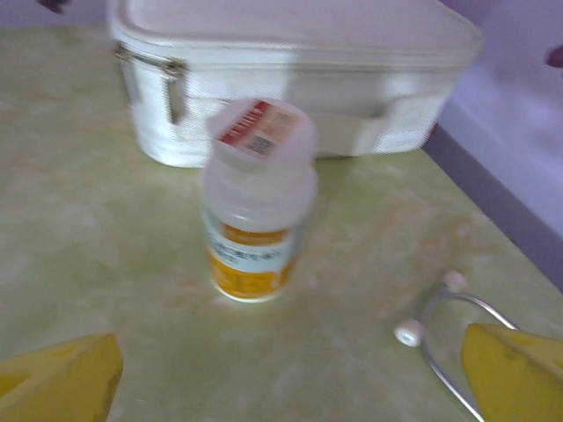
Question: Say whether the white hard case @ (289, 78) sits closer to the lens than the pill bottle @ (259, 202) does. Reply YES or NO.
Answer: NO

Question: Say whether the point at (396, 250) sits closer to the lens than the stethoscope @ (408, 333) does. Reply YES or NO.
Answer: NO

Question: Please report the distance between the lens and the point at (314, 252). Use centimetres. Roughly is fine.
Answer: 22cm

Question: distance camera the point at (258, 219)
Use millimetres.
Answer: 134mm

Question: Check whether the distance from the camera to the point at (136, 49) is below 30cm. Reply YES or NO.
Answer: YES

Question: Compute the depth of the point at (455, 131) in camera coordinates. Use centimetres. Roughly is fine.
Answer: 33cm

